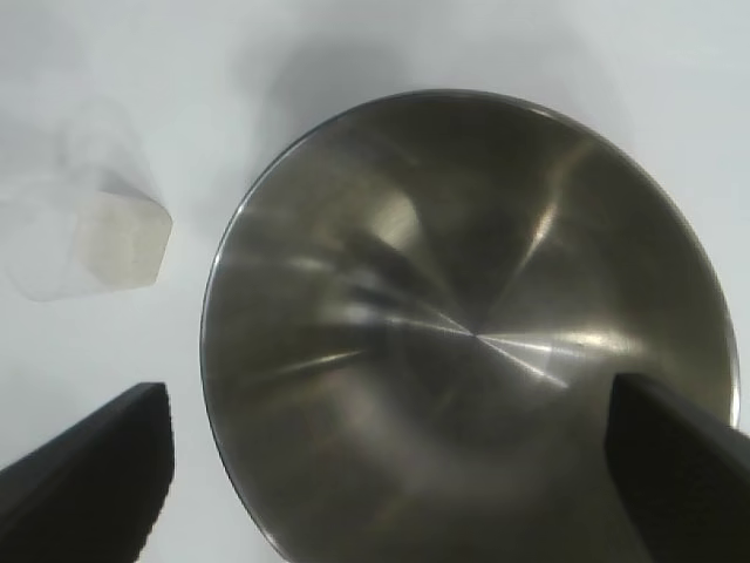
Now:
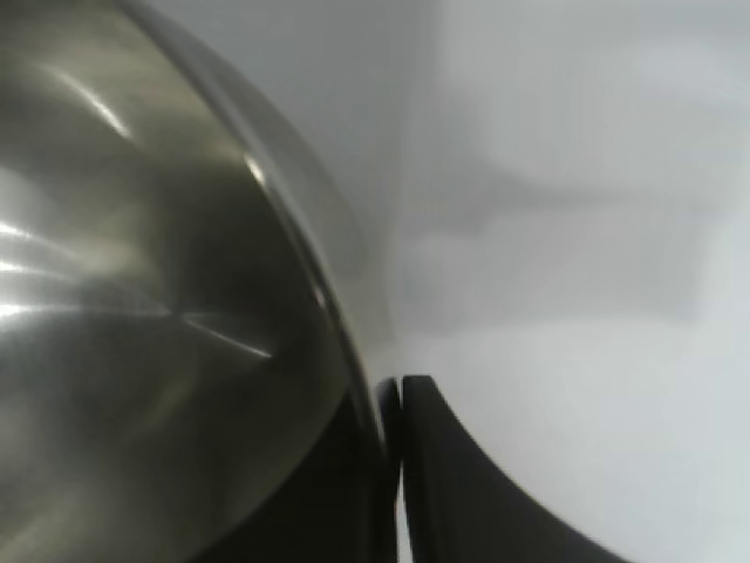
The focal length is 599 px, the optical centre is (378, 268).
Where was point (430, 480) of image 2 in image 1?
on the gripper
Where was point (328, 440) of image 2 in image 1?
on the gripper
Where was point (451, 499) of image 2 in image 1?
on the gripper
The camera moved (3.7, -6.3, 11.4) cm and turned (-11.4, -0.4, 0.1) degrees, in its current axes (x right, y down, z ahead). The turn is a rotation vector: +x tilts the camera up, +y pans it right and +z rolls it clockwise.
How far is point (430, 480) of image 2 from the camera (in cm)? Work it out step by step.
Same point in image 1: it moves with the camera, so can't triangulate
Depth by eye ≈ 8.1 cm
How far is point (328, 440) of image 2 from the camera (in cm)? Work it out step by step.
Same point in image 1: it moves with the camera, so can't triangulate
Depth by eye ≈ 9.3 cm
